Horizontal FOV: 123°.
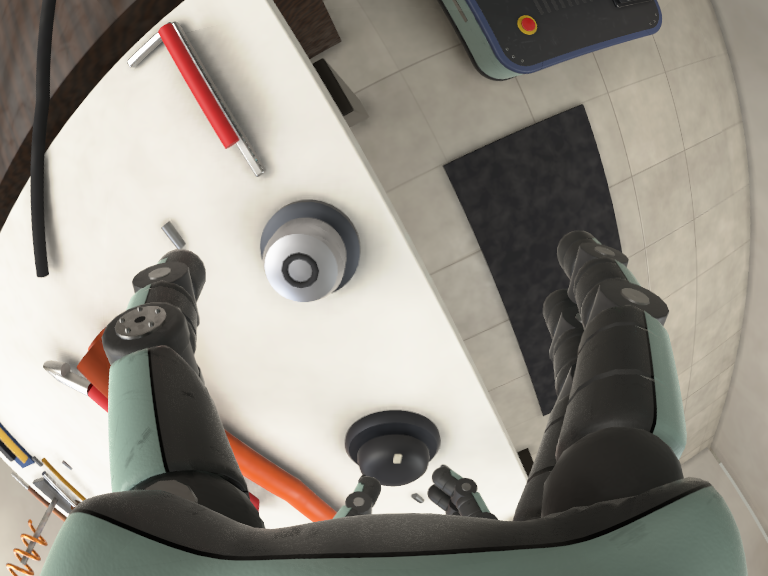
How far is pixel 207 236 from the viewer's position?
0.273m

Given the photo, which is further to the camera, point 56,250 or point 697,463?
point 697,463

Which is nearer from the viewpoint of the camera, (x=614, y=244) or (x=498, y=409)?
(x=614, y=244)

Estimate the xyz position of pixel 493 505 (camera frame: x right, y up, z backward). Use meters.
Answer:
(0.173, -0.343, -0.475)

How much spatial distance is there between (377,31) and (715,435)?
340.7 cm

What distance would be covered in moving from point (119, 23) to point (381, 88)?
0.765m

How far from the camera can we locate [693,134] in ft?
2.954

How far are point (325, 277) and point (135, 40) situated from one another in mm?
382

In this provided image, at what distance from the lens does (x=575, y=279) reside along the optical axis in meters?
0.119

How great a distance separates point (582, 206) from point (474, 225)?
0.382 metres

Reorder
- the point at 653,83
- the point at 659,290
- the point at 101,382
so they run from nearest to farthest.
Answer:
1. the point at 101,382
2. the point at 653,83
3. the point at 659,290

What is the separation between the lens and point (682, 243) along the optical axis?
1.101 m

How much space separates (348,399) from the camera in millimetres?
355

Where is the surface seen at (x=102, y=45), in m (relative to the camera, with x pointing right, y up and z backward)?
(-0.306, 0.263, -0.238)

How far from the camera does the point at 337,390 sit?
13.75 inches

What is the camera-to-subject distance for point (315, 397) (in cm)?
35.4

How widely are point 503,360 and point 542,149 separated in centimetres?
79.0

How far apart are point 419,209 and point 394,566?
3.489ft

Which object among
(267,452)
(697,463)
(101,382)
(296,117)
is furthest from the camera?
(697,463)

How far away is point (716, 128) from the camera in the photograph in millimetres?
876

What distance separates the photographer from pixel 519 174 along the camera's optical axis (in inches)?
38.76

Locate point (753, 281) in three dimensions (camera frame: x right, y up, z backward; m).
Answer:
(1.911, 0.034, -1.141)

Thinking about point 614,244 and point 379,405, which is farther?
point 614,244
